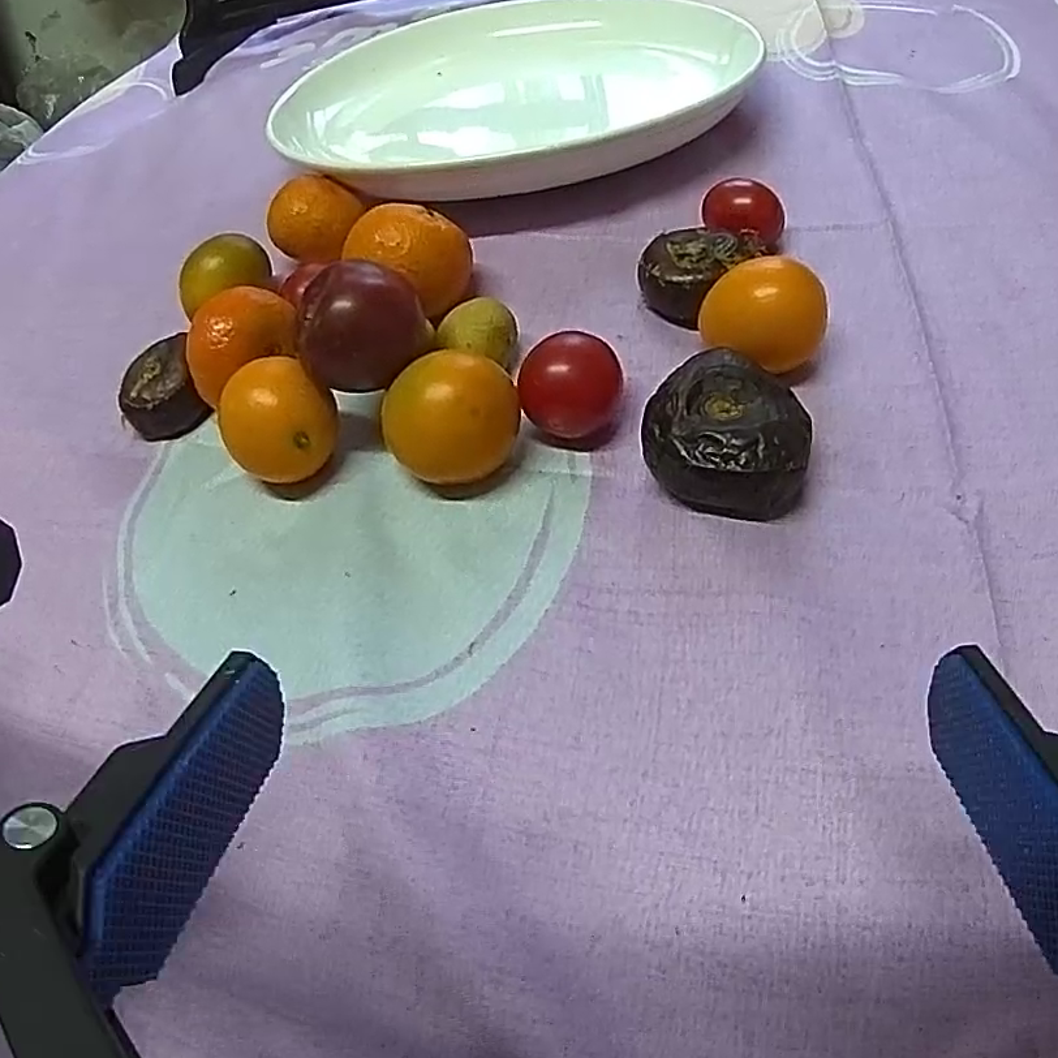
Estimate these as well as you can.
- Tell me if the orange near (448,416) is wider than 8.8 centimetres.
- No.
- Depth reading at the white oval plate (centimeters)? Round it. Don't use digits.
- Forty-one centimetres.
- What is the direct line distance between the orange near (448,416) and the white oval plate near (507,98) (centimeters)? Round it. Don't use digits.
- Twenty-seven centimetres.
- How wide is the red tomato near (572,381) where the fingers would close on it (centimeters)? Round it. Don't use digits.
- Three centimetres.
